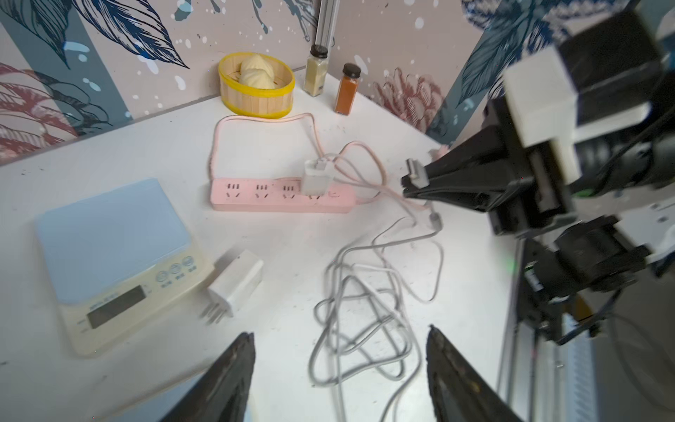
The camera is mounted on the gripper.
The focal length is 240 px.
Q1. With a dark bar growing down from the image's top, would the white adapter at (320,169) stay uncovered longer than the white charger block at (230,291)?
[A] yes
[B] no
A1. B

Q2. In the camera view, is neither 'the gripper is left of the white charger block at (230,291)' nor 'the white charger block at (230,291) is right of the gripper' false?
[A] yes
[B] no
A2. B

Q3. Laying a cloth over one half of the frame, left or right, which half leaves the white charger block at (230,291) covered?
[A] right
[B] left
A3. B

